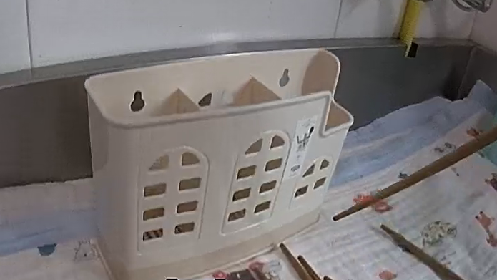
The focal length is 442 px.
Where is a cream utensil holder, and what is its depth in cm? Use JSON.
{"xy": [214, 176], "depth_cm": 27.2}
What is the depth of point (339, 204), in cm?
41.0
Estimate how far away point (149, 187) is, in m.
0.257
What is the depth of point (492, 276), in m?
0.339
